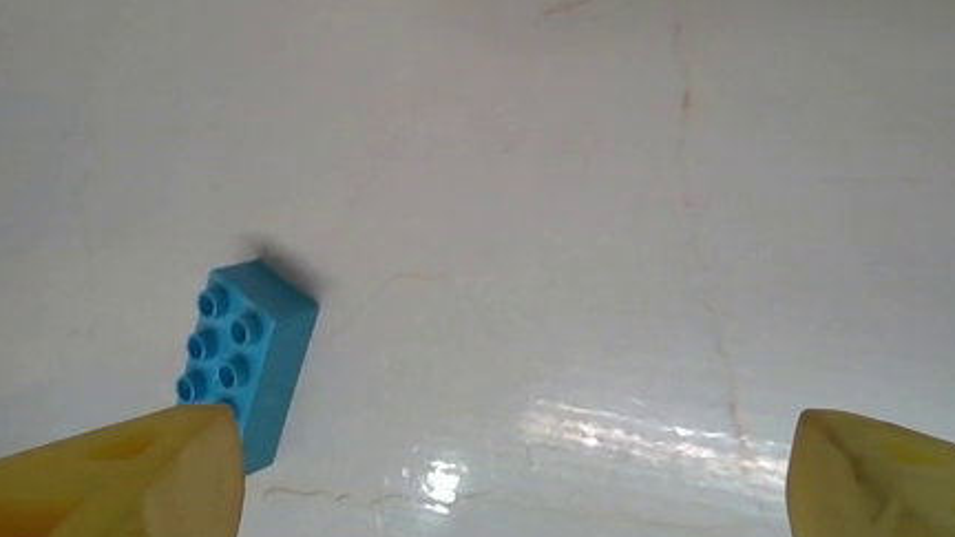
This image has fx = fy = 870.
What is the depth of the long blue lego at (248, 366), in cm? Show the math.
True size: about 3.7 cm
Opposite edges: (186, 348), (296, 380)
Apparent size = sqrt((296 - 186)^2 + (380 - 348)^2) = 115 px
Depth = focal length * true size / apparent size = 870 * 3.7 / 115 = 28.0 cm
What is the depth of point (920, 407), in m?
0.178
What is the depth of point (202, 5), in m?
0.296
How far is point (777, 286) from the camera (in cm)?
19.3
